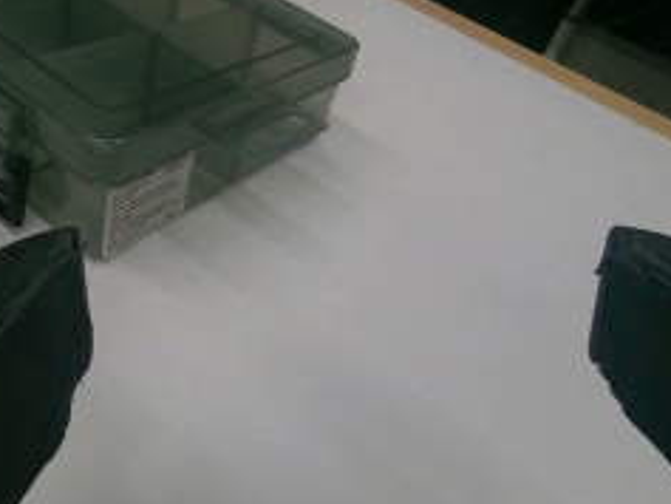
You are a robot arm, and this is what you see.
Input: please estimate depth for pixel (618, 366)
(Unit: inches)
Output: Around 3.5 in.
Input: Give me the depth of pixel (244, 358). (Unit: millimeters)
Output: It's 182 mm away.
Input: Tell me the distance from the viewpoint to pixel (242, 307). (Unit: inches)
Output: About 7.7 in.
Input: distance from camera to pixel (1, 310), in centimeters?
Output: The depth is 6.5 cm.
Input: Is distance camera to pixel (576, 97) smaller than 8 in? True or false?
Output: False.
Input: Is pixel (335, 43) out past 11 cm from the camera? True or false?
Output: True.
